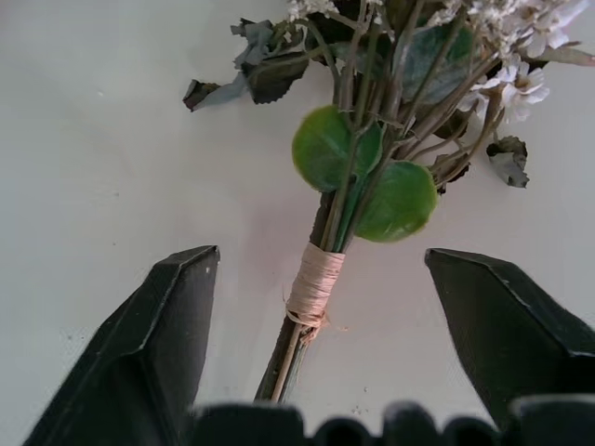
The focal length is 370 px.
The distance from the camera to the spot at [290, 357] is 115 mm.
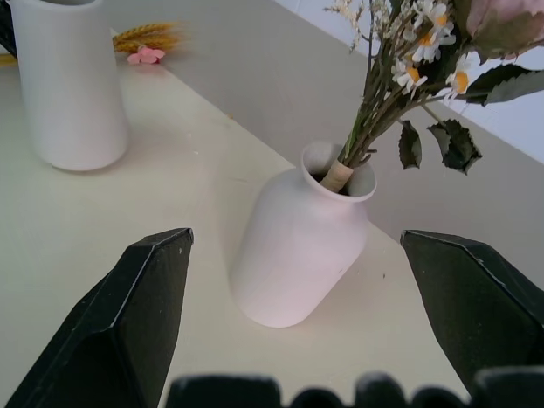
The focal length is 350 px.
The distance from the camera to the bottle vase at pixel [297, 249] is 206 mm.
